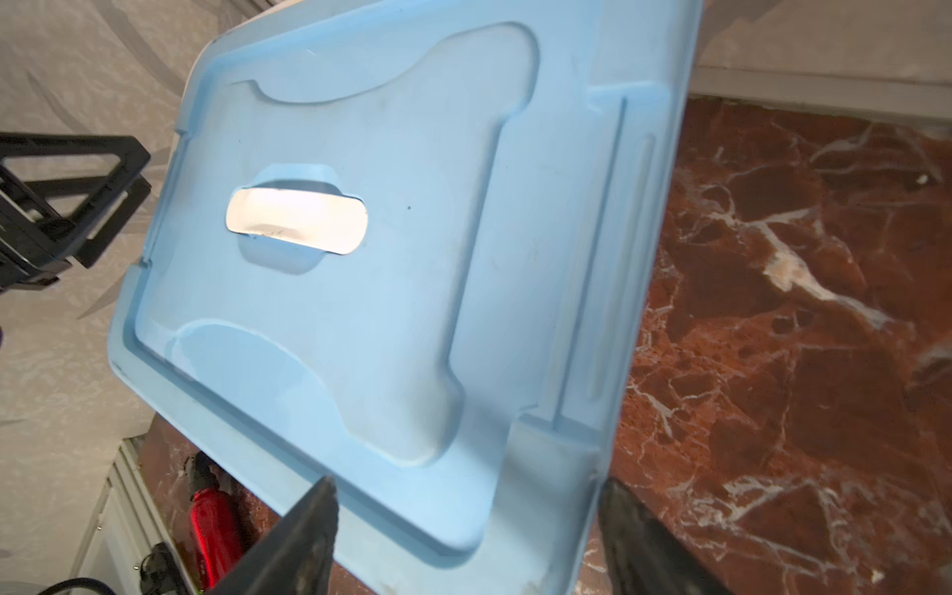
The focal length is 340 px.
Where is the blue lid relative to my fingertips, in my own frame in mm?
Left: 16 millimeters, up: 10 millimeters, forward: 40 millimeters.
